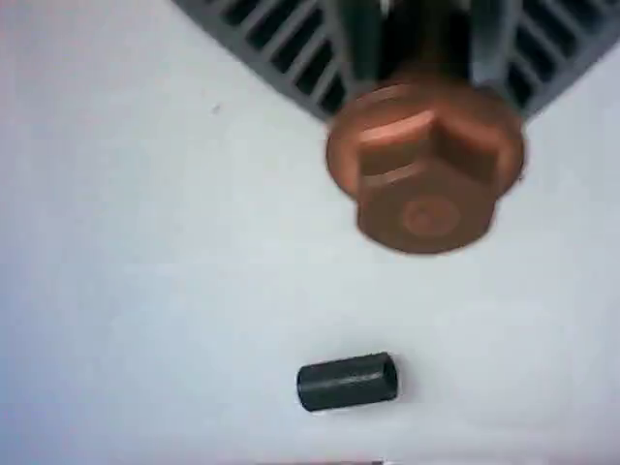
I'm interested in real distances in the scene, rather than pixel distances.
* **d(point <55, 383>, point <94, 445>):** 1.7in
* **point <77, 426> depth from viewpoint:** 10.4in
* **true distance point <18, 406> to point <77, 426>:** 1.4in
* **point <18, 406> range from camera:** 10.1in
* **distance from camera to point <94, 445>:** 10.4in
